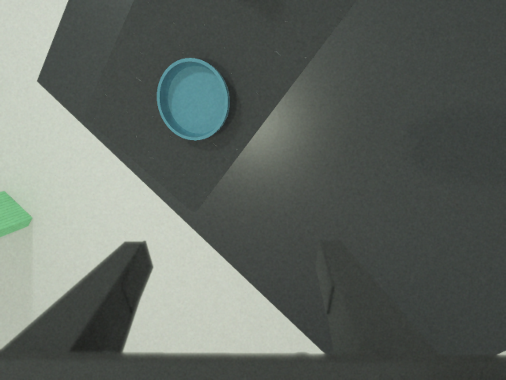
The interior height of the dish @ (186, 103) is 0.017 m.
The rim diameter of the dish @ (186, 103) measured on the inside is 0.108 m.
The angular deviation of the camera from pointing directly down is 23°.
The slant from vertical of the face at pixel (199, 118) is 90°.
